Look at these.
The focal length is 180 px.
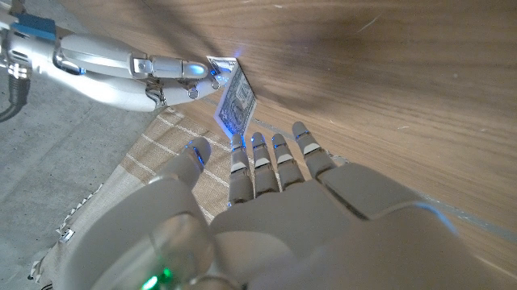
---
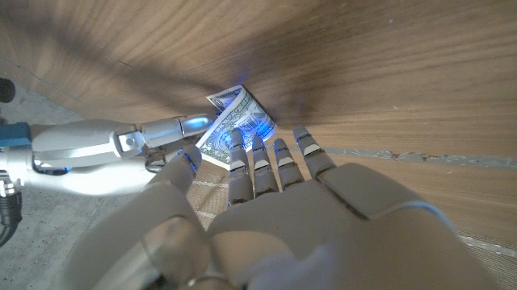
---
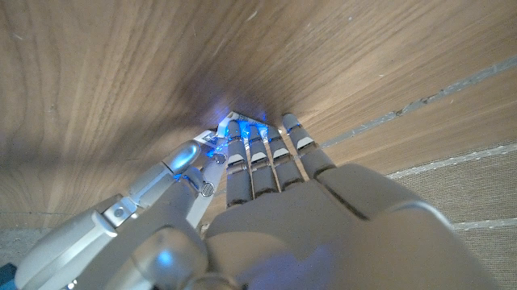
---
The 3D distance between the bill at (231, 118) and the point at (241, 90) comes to 25 mm.
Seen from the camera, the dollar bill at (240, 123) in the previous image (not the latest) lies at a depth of 182 mm.
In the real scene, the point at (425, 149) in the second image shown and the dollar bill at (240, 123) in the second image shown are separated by 176 mm, point to point.
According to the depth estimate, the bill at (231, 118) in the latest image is 140 mm from the camera.
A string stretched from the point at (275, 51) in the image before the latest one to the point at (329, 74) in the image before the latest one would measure 42 mm.
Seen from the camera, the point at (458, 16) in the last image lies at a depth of 95 mm.
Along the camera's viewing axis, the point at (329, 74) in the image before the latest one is 134 mm out.
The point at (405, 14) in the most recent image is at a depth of 92 mm.
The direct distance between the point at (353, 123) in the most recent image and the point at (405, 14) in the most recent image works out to 84 mm.
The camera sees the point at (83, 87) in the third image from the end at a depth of 180 mm.
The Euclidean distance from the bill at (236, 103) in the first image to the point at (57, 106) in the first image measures 768 mm.
